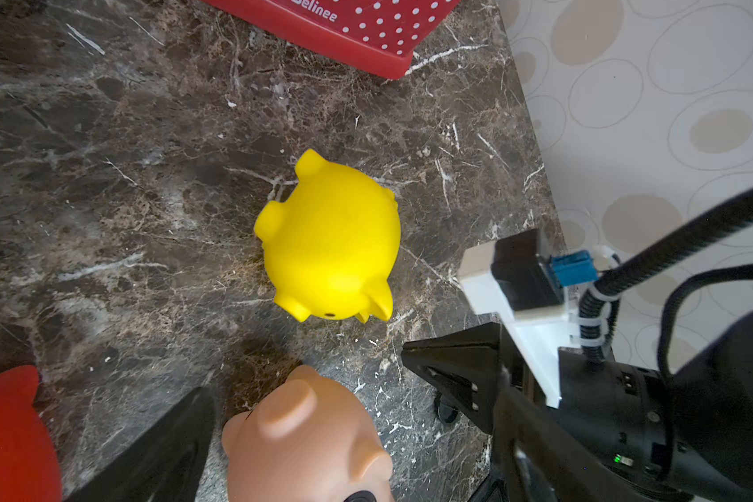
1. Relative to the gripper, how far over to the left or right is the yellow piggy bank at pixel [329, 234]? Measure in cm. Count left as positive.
1.7
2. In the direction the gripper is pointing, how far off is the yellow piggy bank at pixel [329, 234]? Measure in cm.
12.5
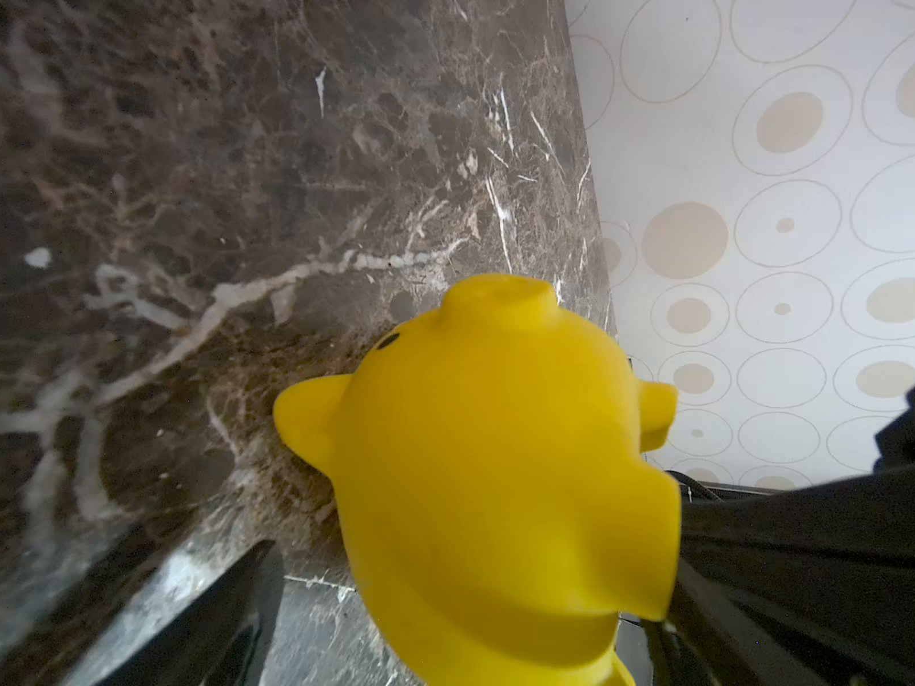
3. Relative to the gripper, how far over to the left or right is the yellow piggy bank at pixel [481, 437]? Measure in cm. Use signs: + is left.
-0.5
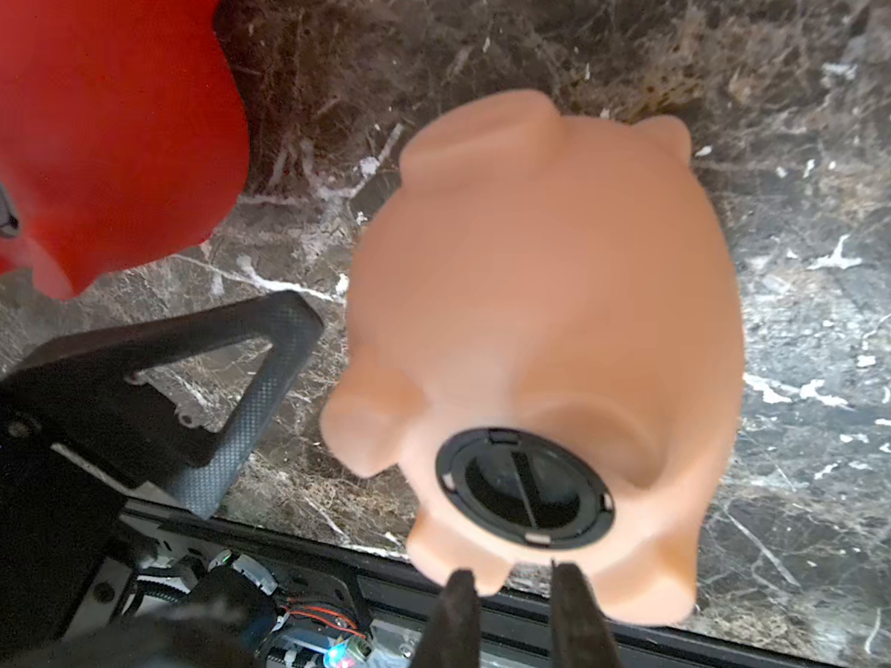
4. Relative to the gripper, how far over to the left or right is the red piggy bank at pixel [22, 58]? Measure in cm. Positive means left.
13.0
